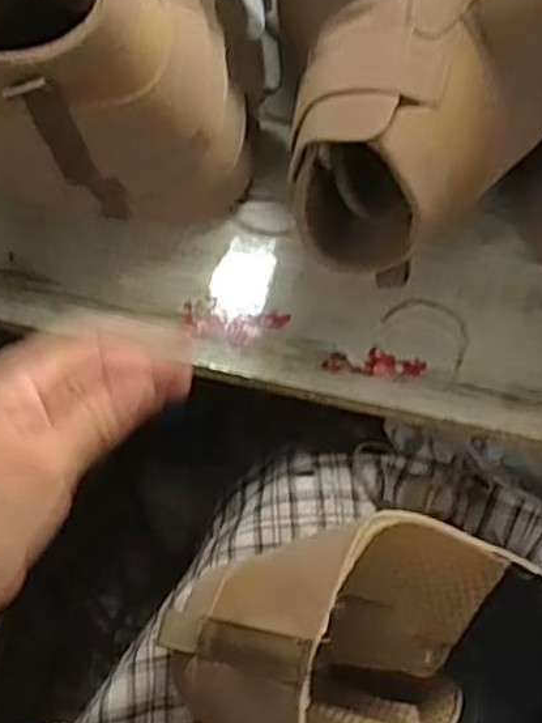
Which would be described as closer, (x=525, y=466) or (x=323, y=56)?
(x=323, y=56)

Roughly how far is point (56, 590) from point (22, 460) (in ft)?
2.469

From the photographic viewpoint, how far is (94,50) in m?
0.387

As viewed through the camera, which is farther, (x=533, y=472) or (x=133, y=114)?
(x=533, y=472)

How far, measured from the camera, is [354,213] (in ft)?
1.801

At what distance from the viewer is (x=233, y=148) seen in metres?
0.537

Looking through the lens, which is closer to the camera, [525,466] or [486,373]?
[486,373]

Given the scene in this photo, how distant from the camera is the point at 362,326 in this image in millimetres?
556

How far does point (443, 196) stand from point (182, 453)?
66.5 centimetres

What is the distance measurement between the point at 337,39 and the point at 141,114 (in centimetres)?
14.2

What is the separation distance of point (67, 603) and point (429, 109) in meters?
0.753

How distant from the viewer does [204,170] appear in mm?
515

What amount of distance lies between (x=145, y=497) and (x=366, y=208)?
607 millimetres

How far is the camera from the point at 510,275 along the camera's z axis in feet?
1.926

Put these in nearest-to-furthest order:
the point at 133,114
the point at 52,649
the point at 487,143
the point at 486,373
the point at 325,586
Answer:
1. the point at 325,586
2. the point at 133,114
3. the point at 487,143
4. the point at 486,373
5. the point at 52,649

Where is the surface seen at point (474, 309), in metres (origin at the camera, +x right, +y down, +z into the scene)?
(0.141, -0.035, 0.573)

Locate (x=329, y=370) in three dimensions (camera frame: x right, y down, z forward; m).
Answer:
(0.038, 0.007, 0.533)

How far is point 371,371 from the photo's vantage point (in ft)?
1.765

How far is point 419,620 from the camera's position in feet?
1.394

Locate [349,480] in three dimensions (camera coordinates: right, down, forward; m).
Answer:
(0.051, 0.079, 0.517)

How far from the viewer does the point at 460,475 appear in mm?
559

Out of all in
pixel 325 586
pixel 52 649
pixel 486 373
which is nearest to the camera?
pixel 325 586

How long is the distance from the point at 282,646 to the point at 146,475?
70.3 centimetres
